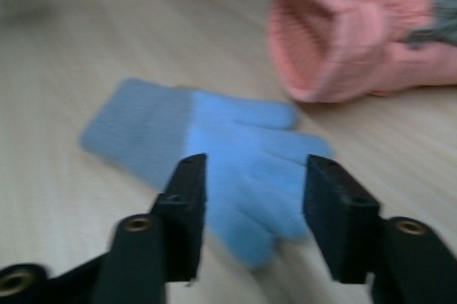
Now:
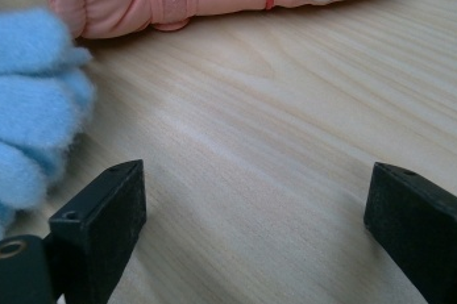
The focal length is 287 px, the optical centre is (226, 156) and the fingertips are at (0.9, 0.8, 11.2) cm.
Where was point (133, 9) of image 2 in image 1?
[372, 82]
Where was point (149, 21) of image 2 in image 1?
[375, 89]
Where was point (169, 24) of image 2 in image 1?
[390, 91]
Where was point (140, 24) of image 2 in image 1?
[367, 91]
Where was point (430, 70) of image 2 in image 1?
out of view
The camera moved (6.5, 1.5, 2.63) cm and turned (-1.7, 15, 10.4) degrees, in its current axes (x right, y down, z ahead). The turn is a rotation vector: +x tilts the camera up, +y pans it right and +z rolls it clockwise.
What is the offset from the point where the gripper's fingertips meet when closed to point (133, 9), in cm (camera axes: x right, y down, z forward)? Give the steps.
Match in image 1: (372, 82)
Lens distortion: small
Without the rotation = (372, 82) rotated by (1.7, -15, -10.4) degrees = (273, 63)
Shift in x = 273 - 133 = 140 px
Pixels from centre = 273 - 226 = 47 px
Depth = (focal length * move right - pixels from centre * move ahead) / shift = (287 * 6.5 - 47 * 2.63) / 140 = (1865.5 - 123.61) / 140 = 1741.89 / 140 = 12.4 cm
Right of the camera = (x - centre x) * depth / focal length = (133 - 226) * 12.4 / 287 = -4.0 cm
Down from the camera = (y - centre y) * depth / focal length = (9 - 156) * 12.4 / 287 = -6.4 cm
Offset = (right, down, depth) - fingertips = (-4.0, -6.4, 12.4) - (0.9, 0.8, 11.2) = (-4.9, -7.2, 1.2) cm
If I closed now, would that point be between the fingertips? no
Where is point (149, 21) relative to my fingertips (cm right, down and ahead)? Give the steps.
Match in image 1: (375, 89)
Lens distortion: small
Without the rotation = (375, 89) rotated by (1.7, -15, -10.4) degrees = (277, 69)
Shift in x = 277 - 149 = 128 px
Pixels from centre = 277 - 226 = 51 px
Depth = (focal length * move right - pixels from centre * move ahead) / shift = (287 * 6.5 - 51 * 2.63) / 128 = (1865.5 - 134.13) / 128 = 1731.37 / 128 = 13.5 cm
Right of the camera = (x - centre x) * depth / focal length = (149 - 226) * 13.5 / 287 = -3.6 cm
Down from the camera = (y - centre y) * depth / focal length = (21 - 156) * 13.5 / 287 = -6.4 cm
Offset = (right, down, depth) - fingertips = (-3.6, -6.4, 13.5) - (0.9, 0.8, 11.2) = (-4.5, -7.2, 2.3) cm
If I closed now, would that point be between the fingertips? no
